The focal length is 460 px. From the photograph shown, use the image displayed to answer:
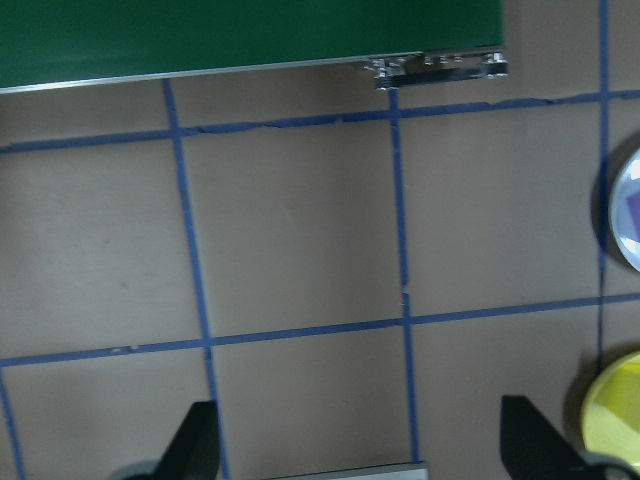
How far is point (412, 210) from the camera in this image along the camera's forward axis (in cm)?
53.2

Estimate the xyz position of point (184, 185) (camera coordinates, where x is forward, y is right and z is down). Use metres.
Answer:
(0.511, -0.154, -0.059)

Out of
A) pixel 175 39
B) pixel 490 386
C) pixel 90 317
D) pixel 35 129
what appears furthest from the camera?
pixel 490 386

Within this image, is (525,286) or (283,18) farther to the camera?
(525,286)

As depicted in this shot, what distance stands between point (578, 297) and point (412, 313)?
0.206 metres

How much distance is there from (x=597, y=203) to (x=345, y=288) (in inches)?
12.35

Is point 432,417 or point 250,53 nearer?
point 250,53

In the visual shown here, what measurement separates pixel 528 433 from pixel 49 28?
0.472 metres

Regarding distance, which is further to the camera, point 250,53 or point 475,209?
point 475,209

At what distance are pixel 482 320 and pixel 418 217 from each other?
6.01 inches

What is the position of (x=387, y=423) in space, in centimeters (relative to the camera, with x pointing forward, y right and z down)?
(58.2, 8.0, 23.2)

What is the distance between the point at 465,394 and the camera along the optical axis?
581 mm

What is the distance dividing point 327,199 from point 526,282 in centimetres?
26.1

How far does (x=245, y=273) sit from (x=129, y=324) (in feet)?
0.485

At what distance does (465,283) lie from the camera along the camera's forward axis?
0.553m

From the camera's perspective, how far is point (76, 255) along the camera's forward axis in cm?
51.8

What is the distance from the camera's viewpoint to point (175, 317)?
1.768ft

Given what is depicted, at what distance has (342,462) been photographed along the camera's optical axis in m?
0.588

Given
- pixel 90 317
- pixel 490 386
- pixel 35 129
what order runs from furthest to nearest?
pixel 490 386, pixel 90 317, pixel 35 129

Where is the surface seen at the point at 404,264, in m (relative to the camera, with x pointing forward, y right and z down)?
(0.544, 0.094, 0.030)

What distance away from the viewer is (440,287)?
55.2 centimetres

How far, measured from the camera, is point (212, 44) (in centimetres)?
41.6

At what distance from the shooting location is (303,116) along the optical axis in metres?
0.505
